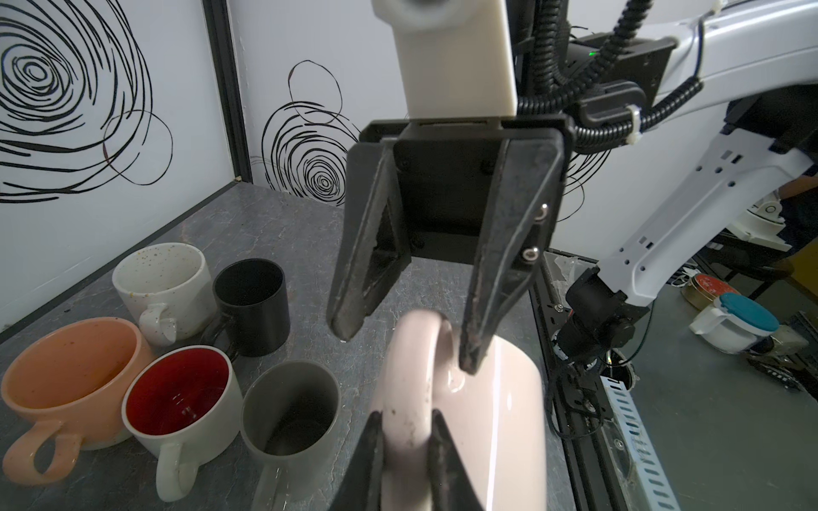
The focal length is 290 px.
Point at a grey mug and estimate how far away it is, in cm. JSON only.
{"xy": [291, 409], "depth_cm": 30.9}
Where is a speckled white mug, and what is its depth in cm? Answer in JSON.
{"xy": [143, 274], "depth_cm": 36.1}
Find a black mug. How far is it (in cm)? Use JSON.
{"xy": [251, 284], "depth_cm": 38.9}
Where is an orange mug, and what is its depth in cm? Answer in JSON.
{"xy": [66, 380], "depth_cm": 27.9}
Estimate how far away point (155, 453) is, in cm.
25.1
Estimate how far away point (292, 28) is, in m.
0.560
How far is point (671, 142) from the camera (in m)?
0.556
